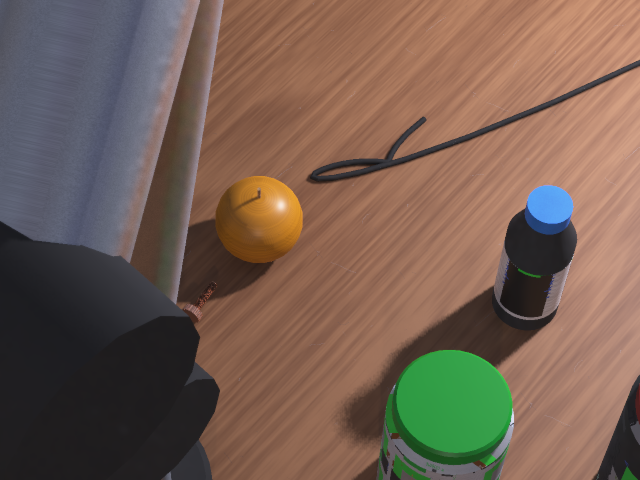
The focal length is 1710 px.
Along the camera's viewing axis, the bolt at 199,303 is 120.1 cm out.
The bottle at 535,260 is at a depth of 113.3 cm.
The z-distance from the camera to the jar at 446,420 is 103.2 cm.
